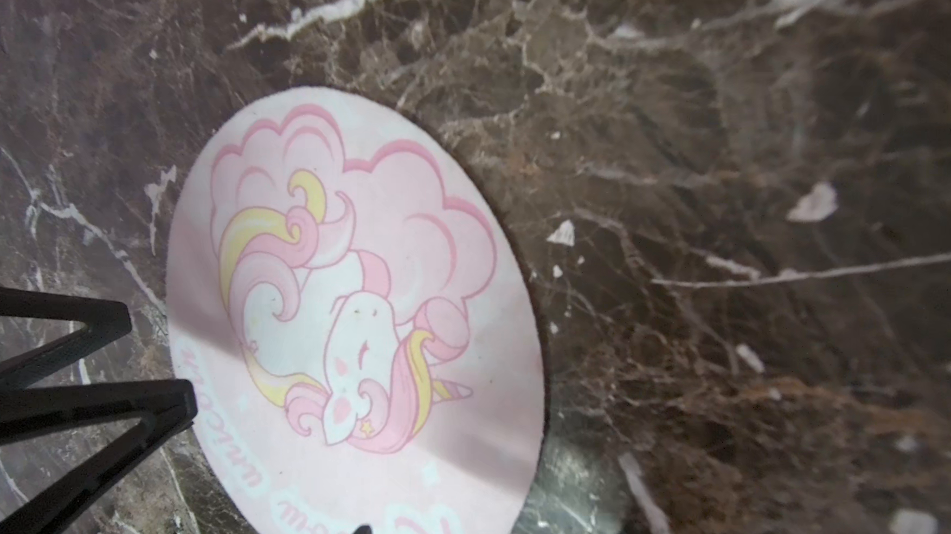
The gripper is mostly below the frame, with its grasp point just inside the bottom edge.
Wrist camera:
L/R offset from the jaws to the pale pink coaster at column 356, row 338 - 0.053 m left
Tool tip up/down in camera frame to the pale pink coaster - Up
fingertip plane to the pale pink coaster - 0.048 m
